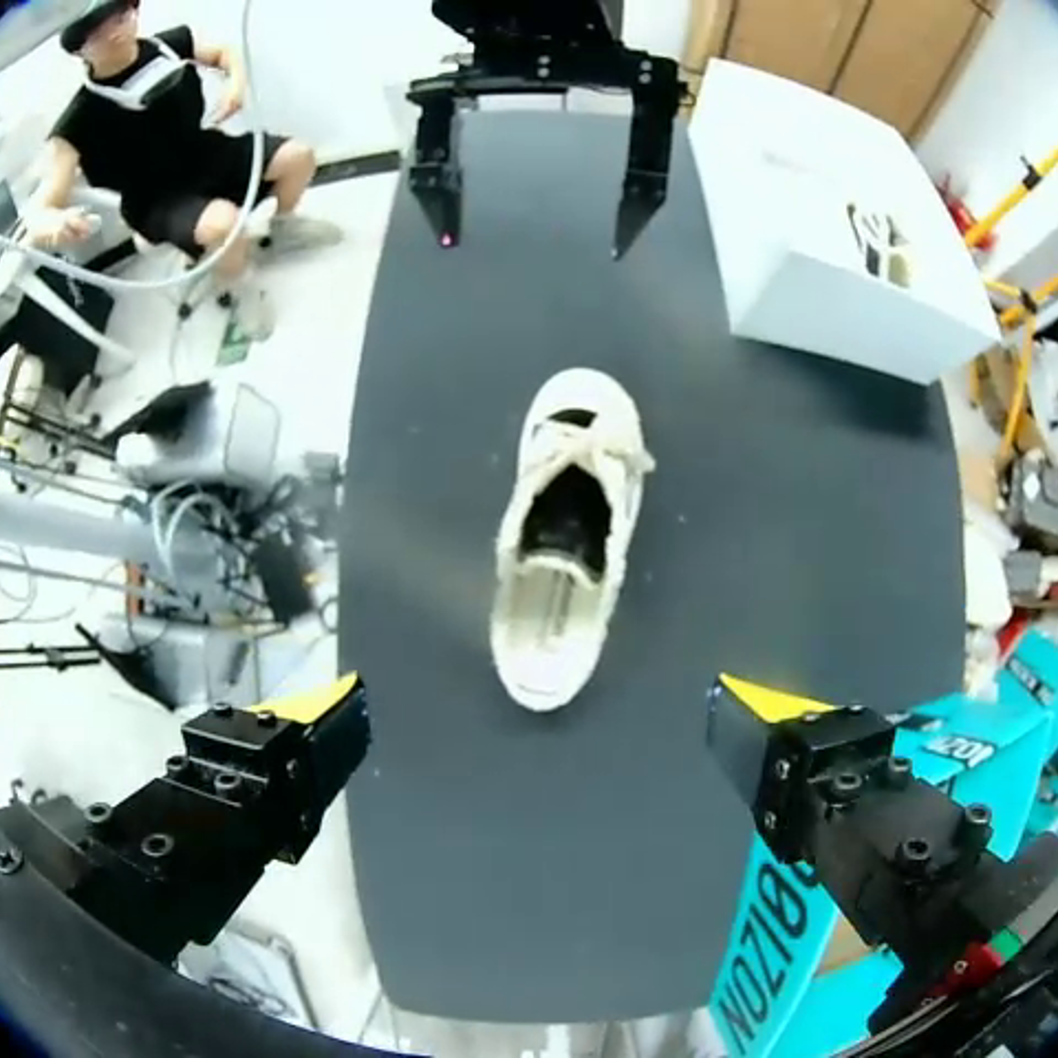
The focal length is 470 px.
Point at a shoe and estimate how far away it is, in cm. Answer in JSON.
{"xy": [583, 461], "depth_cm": 31.6}
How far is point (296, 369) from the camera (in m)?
1.176
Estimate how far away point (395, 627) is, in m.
0.372
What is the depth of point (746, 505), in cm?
39.0
